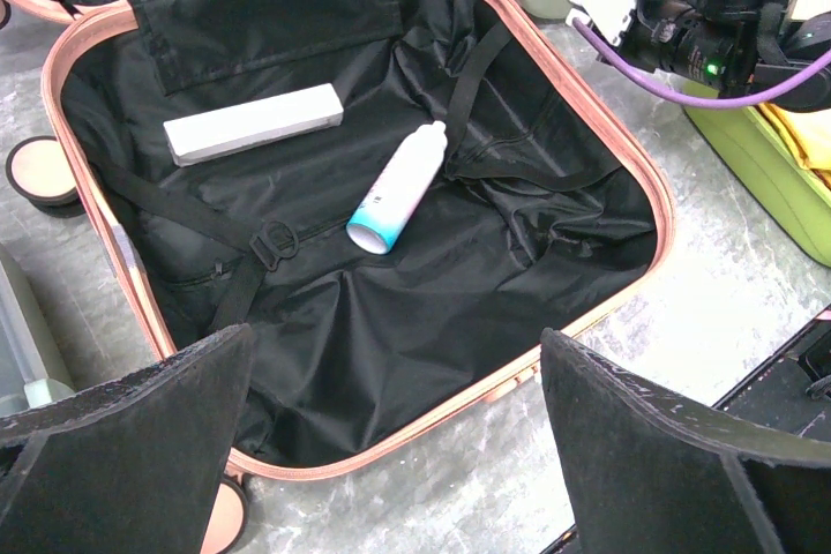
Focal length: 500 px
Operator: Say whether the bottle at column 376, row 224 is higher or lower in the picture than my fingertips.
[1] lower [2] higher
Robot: [2]
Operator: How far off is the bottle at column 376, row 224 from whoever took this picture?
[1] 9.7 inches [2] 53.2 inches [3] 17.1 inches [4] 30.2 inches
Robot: [3]
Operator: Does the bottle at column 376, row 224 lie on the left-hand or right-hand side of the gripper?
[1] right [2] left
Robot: [2]
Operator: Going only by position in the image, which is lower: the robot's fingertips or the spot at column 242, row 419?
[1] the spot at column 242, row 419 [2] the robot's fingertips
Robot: [1]
